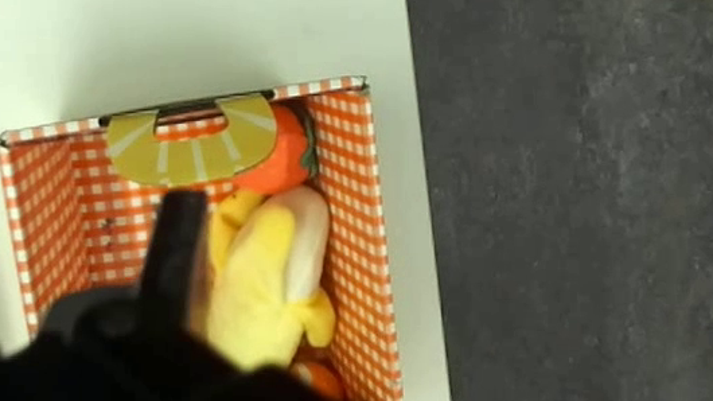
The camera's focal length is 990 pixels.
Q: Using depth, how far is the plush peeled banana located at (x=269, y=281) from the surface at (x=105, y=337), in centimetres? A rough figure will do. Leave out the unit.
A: 41
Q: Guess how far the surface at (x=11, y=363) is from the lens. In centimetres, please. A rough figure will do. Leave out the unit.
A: 11
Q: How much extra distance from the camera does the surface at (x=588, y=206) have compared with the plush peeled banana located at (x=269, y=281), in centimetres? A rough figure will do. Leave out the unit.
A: 101
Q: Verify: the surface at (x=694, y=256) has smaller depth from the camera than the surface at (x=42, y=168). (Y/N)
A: N
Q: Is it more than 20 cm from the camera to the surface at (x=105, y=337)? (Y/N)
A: N
